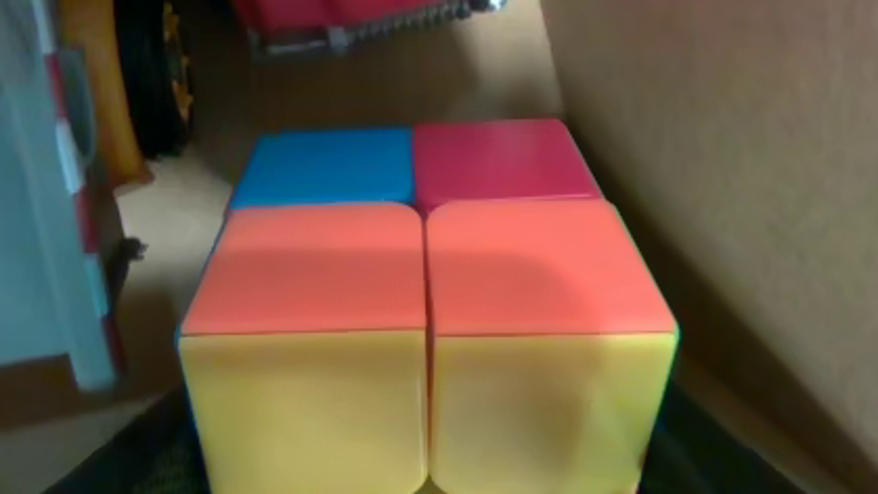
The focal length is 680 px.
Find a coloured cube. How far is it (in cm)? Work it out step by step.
Location: (495, 158)
Edges: (415, 169), (579, 155)
Apparent size = sqrt((579 - 415)^2 + (169 - 155)^2) = 165 px
True size ≈ 2.3 cm
Depth = focal length * true size / apparent size = 680 * 2.3 / 165 = 9.5 cm
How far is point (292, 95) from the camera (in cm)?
13.9
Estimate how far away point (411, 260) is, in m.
0.075
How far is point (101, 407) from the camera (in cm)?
14.7
